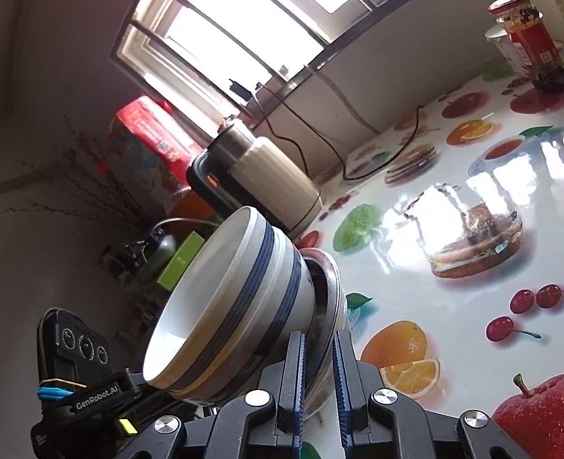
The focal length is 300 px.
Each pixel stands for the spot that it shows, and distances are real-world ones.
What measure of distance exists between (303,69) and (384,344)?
1.985 feet

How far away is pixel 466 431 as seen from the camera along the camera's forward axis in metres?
0.050

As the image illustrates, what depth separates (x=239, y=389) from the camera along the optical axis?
0.115m

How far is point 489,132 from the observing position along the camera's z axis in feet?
0.973

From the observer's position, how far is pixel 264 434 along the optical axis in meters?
0.064

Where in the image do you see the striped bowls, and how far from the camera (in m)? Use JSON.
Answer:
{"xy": [237, 306], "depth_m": 0.107}

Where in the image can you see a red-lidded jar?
(534, 47)

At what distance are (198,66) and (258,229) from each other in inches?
29.83

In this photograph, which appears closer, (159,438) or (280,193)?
(159,438)

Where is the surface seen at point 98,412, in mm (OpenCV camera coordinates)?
(-127, 114, 139)

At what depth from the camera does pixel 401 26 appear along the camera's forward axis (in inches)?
17.94

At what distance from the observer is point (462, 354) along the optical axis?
0.528ft

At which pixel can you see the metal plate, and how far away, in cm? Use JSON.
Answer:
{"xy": [330, 292], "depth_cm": 13.5}

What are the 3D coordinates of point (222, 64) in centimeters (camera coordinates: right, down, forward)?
(-17.1, -45.0, 70.4)

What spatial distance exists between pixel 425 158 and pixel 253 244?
362mm

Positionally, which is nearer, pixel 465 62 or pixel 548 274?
pixel 548 274

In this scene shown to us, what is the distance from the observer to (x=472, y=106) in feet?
1.229

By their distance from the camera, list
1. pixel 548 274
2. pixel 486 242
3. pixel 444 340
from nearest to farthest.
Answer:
1. pixel 548 274
2. pixel 444 340
3. pixel 486 242

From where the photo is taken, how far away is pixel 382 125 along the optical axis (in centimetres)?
61.7

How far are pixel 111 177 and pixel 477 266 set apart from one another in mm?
1116
